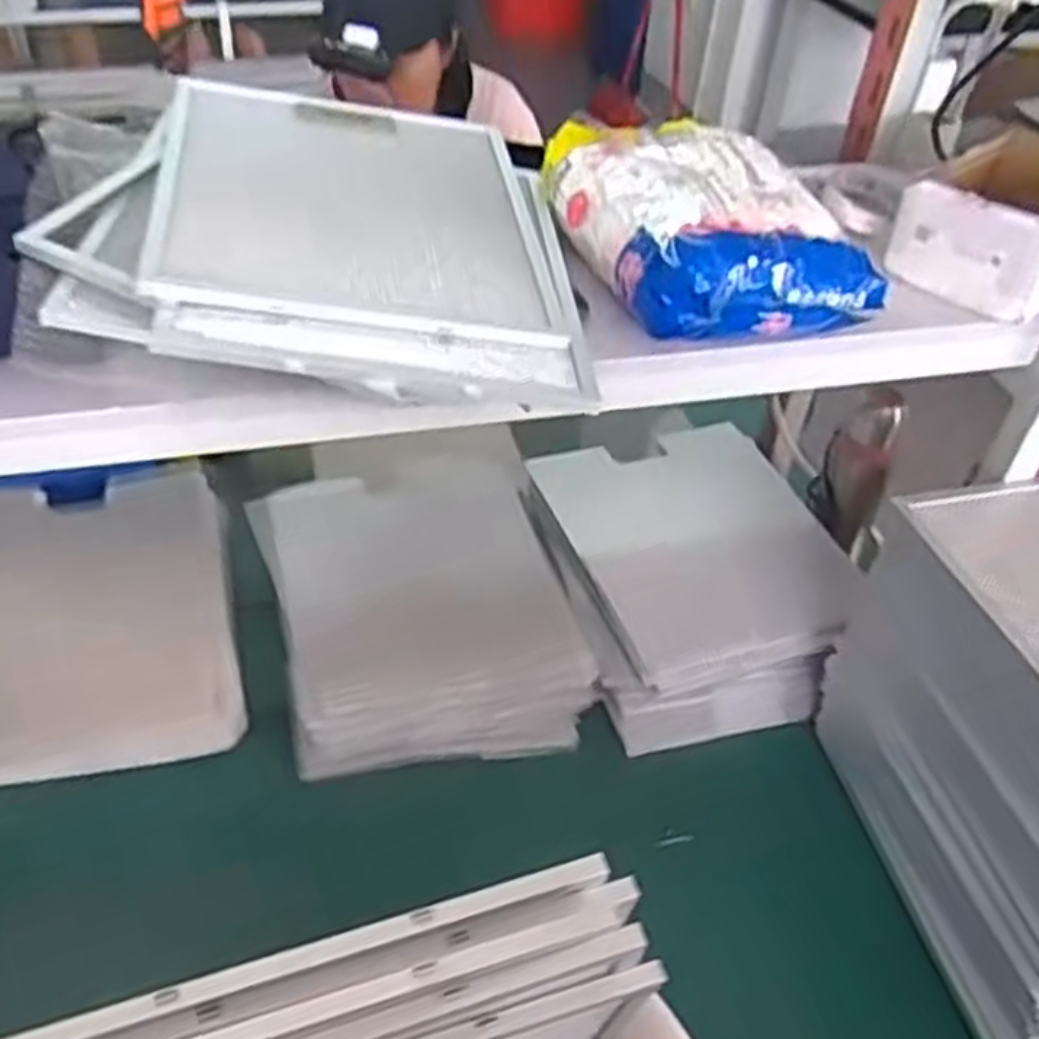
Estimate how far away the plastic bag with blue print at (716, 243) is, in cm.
78.6
